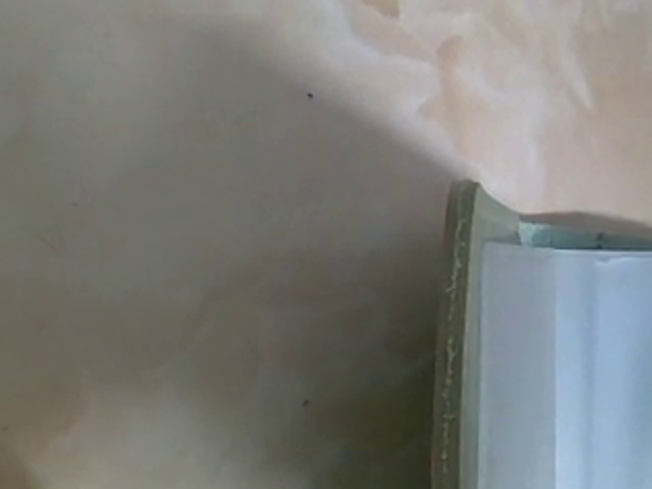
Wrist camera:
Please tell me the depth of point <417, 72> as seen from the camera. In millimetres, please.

Point <417, 72> sits about 145 mm away.

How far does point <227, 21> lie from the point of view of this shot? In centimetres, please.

Roughly 11.6 cm from the viewpoint.

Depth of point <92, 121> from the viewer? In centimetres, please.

10.1 cm from the camera.

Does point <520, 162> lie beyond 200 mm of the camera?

no

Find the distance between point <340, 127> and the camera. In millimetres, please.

131 mm from the camera.

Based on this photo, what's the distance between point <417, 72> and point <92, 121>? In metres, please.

About 0.065 m apart.

